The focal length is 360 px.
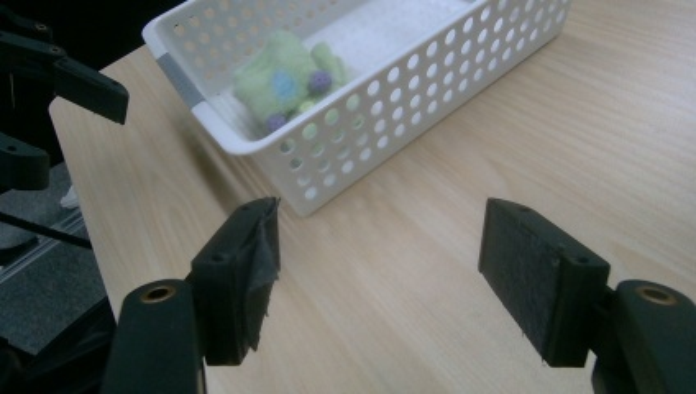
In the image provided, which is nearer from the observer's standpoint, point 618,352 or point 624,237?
point 618,352

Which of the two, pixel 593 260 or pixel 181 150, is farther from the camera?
pixel 181 150

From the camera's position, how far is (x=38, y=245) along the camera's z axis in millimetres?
1149

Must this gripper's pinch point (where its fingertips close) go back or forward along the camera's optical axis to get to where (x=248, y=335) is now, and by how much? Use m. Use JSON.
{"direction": "back", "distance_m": 0.041}

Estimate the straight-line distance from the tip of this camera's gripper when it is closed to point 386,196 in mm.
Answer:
131

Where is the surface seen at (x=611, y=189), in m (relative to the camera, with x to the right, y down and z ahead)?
(0.156, -0.004, 0.209)

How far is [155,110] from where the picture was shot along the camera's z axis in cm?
36.1

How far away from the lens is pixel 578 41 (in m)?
0.283

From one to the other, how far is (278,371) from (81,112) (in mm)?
377

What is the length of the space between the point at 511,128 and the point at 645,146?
78mm

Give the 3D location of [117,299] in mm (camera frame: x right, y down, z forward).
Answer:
(-158, 71, 244)

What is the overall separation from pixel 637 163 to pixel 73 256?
135.6 centimetres

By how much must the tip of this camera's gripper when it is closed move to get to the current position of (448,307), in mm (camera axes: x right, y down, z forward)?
(46, 53, 80)

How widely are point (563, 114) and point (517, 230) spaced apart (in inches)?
8.23

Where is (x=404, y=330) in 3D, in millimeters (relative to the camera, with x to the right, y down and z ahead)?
(31, 72, 191)

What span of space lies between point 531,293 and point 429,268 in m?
0.131

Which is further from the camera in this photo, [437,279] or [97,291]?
[97,291]

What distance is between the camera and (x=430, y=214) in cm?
22.7

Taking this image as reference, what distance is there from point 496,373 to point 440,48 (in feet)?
0.573

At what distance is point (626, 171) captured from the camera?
21.4 centimetres

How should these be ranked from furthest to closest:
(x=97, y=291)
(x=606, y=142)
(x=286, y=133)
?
(x=97, y=291)
(x=606, y=142)
(x=286, y=133)

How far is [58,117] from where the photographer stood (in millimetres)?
398

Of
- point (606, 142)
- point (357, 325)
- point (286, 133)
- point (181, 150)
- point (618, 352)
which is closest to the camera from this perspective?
point (618, 352)

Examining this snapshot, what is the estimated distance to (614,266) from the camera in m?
0.185

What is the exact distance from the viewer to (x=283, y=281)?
22.3 centimetres

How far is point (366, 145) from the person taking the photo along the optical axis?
227 mm

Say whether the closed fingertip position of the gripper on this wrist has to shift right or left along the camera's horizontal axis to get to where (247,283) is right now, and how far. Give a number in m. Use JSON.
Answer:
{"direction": "left", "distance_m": 0.029}
